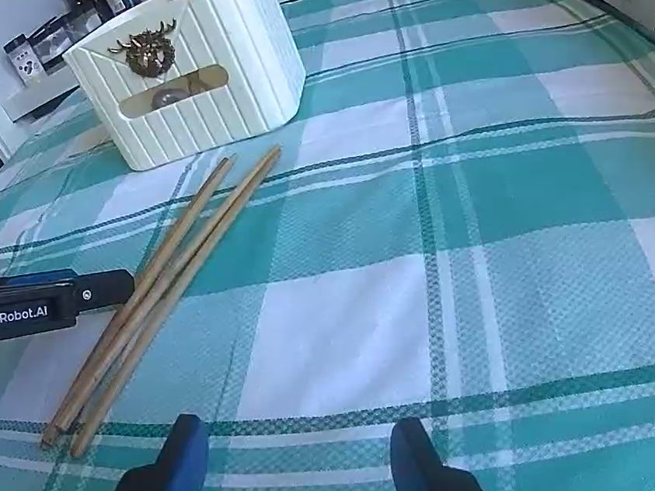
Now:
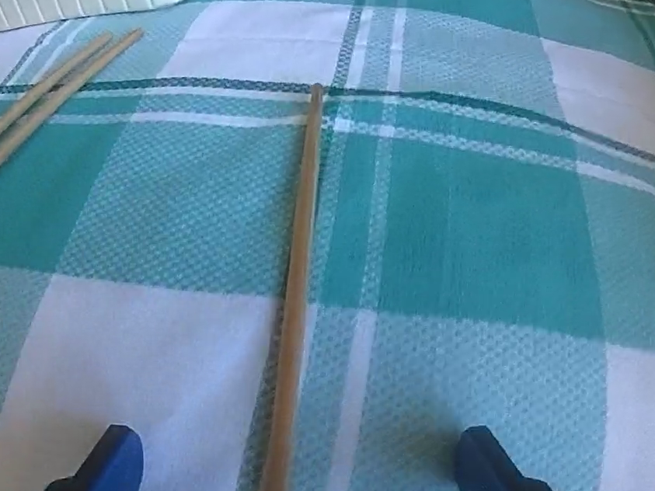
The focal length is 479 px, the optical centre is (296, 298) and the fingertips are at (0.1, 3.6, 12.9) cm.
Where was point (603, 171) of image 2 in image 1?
[598, 135]
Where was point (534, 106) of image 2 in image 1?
[541, 115]
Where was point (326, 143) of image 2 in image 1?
[421, 174]
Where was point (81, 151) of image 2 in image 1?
[261, 219]
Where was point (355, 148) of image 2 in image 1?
[439, 172]
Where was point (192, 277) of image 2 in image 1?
[365, 259]
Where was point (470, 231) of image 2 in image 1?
[523, 190]
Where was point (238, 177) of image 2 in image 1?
[374, 205]
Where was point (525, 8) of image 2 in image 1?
[519, 58]
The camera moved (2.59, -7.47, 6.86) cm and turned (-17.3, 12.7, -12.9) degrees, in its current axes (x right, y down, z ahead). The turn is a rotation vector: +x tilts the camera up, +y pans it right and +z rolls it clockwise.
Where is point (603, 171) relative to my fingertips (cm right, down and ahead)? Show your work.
Same point in image 1: (598, 135)
Lens distortion: large, but it has little effect on this depth
Corrected for the turn = (598, 135) rotated by (17.3, -12.7, 12.9) degrees = (538, 50)
Parallax in y = 50 - 171 = -121 px
Pixels from centre = 50 - 298 = -248 px
Depth = (focal length * move down - pixels from centre * move ahead) / parallax = (479 * (-7.47) - (-248) * 6.86) / (-121) = (-3578.13 - (-1701.28)) / (-121) = -1876.85 / (-121) = 15.5 cm
Right of the camera: about 12.1 cm
Down from the camera: about -5.0 cm
From the fingertips = (right, down, depth) - fingertips = (12.1, -5.0, 15.5) - (0.1, 3.6, 12.9) = (12.0, -8.6, 2.6) cm
Between the fingers? no
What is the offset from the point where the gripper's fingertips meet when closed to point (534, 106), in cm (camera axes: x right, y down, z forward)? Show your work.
Same point in image 1: (541, 115)
Lens distortion: large, but it has little effect on this depth
Corrected for the turn = (541, 115) rotated by (17.3, -12.7, 12.9) degrees = (497, 8)
Parallax in y = 8 - 106 = -98 px
Pixels from centre = 8 - 298 = -290 px
Depth = (focal length * move down - pixels from centre * move ahead) / parallax = (479 * (-7.47) - (-290) * 6.86) / (-98) = (-3578.13 - (-1989.4)) / (-98) = -1588.73 / (-98) = 16.2 cm
Right of the camera: about 9.5 cm
Down from the camera: about -7.6 cm
From the fingertips = (right, down, depth) - fingertips = (9.5, -7.6, 16.2) - (0.1, 3.6, 12.9) = (9.4, -11.2, 3.3) cm
Between the fingers? no
